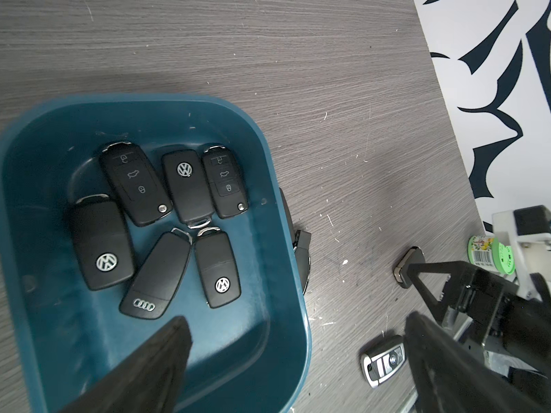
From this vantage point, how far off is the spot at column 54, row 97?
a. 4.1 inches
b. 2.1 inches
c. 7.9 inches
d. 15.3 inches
c
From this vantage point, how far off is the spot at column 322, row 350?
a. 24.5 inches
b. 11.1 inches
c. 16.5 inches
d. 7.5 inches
b
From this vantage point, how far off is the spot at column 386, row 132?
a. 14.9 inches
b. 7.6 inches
a
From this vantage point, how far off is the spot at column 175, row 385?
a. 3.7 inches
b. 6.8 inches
a
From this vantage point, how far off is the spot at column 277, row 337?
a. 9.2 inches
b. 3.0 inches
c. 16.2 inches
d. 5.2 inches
a
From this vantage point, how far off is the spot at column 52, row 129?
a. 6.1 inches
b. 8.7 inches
a
